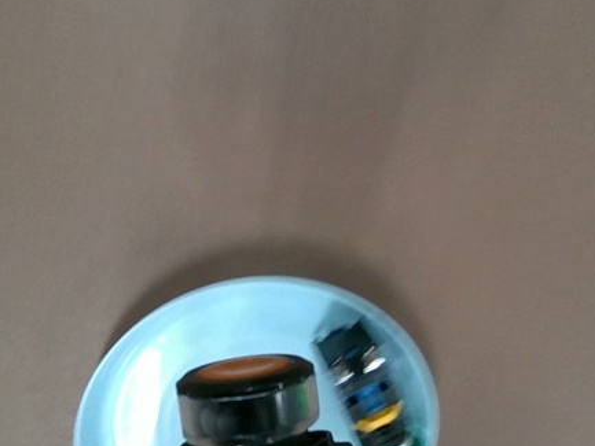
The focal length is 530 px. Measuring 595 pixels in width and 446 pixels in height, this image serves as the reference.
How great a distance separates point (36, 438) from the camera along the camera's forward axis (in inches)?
10.47

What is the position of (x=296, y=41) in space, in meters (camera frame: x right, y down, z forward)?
(-0.001, -0.079, 0.241)

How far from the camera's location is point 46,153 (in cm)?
23.8

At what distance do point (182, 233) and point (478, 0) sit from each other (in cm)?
17.2

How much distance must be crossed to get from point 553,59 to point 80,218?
234 mm

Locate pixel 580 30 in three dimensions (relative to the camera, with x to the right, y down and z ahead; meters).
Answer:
(0.133, -0.090, 0.256)

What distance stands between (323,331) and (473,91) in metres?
0.14

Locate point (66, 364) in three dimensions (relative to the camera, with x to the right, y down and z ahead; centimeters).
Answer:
(-11.5, 7.1, 25.9)

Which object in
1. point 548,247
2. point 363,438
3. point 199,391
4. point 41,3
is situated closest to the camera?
point 199,391

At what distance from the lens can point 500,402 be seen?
0.976 feet

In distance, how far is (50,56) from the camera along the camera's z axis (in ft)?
0.75

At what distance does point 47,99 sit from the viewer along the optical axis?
0.23m

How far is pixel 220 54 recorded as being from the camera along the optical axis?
0.24 metres

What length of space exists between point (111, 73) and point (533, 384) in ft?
0.90

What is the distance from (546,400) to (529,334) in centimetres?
4.6

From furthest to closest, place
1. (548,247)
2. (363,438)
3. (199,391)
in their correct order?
(548,247), (363,438), (199,391)

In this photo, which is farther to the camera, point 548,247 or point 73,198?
point 548,247

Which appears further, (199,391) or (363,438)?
(363,438)

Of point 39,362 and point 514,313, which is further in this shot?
point 514,313

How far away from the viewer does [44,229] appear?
244 millimetres

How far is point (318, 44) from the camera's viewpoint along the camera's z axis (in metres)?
0.24

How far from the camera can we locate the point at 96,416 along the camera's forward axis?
259 mm

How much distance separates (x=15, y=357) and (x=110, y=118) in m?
0.13
